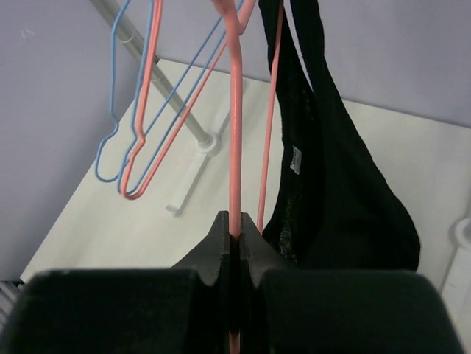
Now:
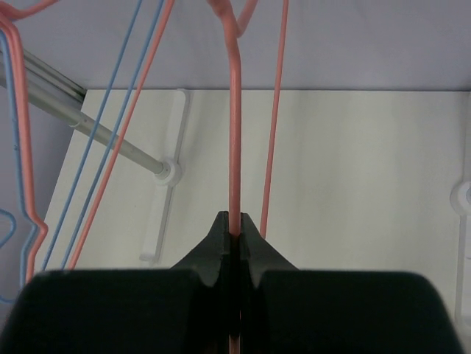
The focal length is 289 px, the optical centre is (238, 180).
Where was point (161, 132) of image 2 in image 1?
[213, 110]
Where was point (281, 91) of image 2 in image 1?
hidden
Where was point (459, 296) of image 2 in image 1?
hidden
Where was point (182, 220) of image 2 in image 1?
[210, 186]
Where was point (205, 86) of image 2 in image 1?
[262, 82]
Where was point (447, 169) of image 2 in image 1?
[453, 205]
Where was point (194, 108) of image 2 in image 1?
[247, 98]
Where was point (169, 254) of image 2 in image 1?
[191, 212]
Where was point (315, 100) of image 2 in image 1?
[353, 117]
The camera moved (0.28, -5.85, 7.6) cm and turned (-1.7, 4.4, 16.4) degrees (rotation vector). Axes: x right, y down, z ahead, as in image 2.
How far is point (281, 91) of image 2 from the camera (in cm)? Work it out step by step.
Same point in image 1: hidden, so can't triangulate
Depth ≈ 57.8 cm
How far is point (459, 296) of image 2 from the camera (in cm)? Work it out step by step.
Same point in image 1: hidden, so can't triangulate
Depth ≈ 39.9 cm
